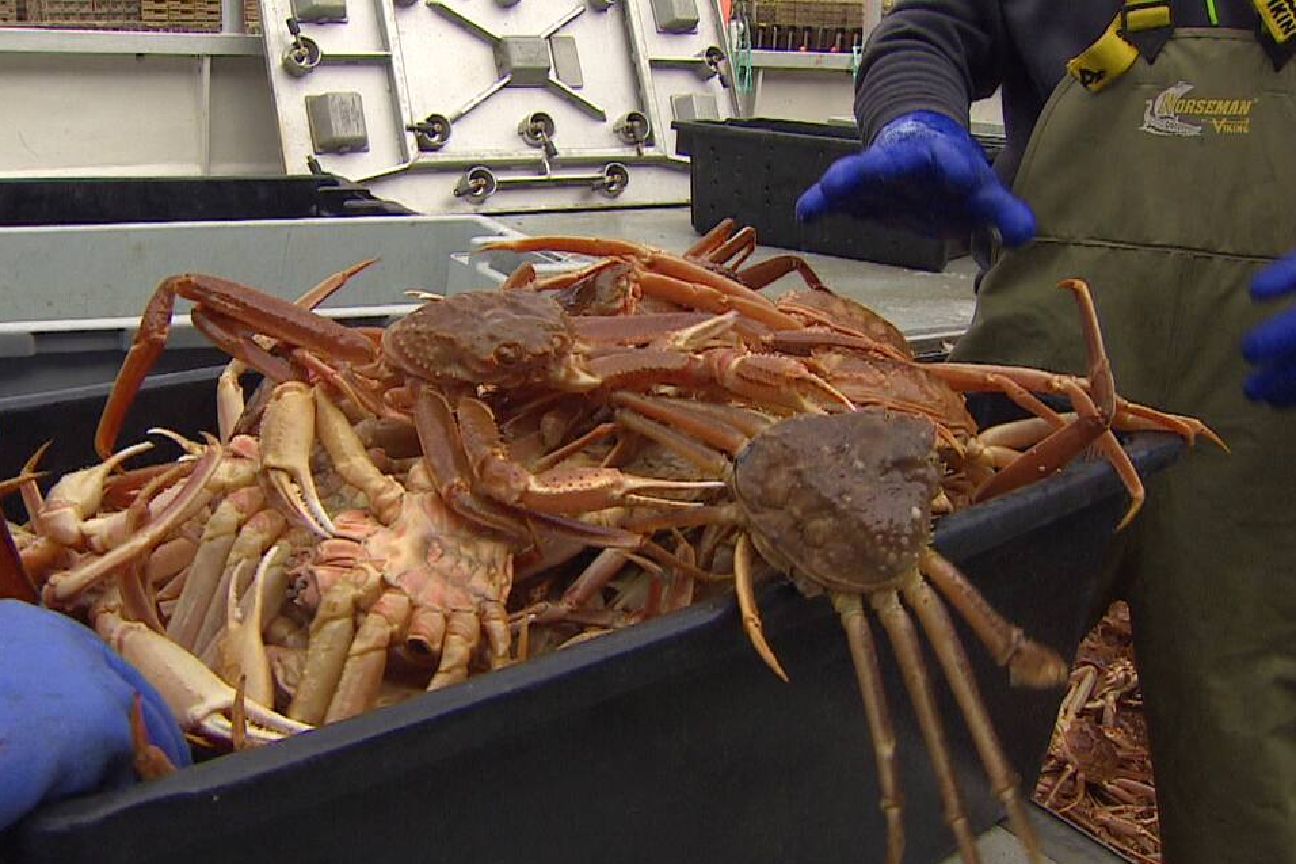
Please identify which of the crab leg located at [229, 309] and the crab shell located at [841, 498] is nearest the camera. The crab shell
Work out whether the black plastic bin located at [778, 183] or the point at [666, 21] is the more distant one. The point at [666, 21]
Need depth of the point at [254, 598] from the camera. About 1.25 meters
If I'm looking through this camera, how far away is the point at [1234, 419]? About 1.62 meters
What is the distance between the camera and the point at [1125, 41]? About 1.63 meters
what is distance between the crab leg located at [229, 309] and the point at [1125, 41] About 0.88 meters
